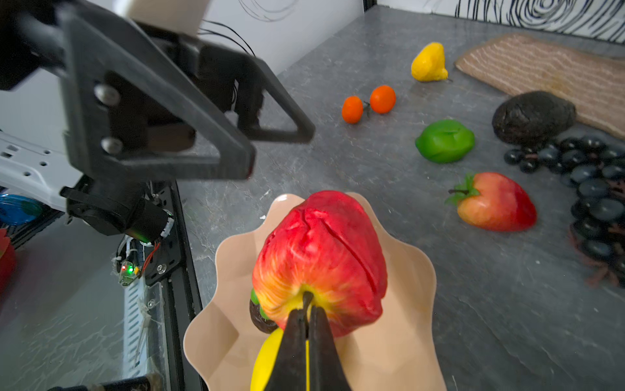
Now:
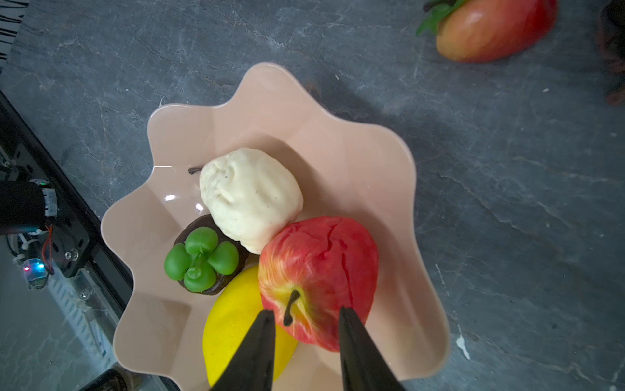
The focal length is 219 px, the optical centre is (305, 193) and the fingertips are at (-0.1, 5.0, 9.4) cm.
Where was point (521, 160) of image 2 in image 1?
[524, 307]
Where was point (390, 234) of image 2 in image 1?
[412, 329]
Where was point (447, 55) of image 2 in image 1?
[464, 219]
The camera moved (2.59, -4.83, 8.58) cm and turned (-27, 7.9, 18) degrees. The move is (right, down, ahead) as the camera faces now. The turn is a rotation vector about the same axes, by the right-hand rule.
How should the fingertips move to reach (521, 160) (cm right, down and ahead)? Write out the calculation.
Same point in image 1: (524, 307)
Lens distortion: small
Without the rotation = (524, 307) rotated by (27, -7.9, -18) degrees = (468, 135)
Disparity in x = 468 - 521 = -53 px
Pixels from centre = 468 - 305 = 163 px
Depth = (focal length * move right - pixels from centre * move ahead) / disparity = (219 * 2.59 - 163 * 8.58) / (-53) = (567.21 - 1398.54) / (-53) = -831.33 / (-53) = 15.7 cm
Right of the camera = (x - centre x) * depth / focal length = (521 - 305) * 15.7 / 219 = 15.5 cm
Down from the camera = (y - centre y) * depth / focal length = (160 - 193) * 15.7 / 219 = -2.4 cm
Offset = (right, down, depth) - fingertips = (15.5, -2.4, 15.7) - (-0.1, 5.0, 9.4) = (15.6, -7.4, 6.3) cm
Between the fingers? no
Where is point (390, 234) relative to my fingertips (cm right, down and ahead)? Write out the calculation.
Same point in image 1: (412, 329)
Lens distortion: small, but non-square pixels can throw off triangulation
Depth by eye ~ 13.8 cm
Right of the camera ~ 5.4 cm
Down from the camera ~ 2.4 cm
Offset = (right, down, depth) - fingertips = (5.4, 2.4, 13.8) - (-0.1, 5.0, 9.4) = (5.5, -2.6, 4.4) cm
Between the fingers? no
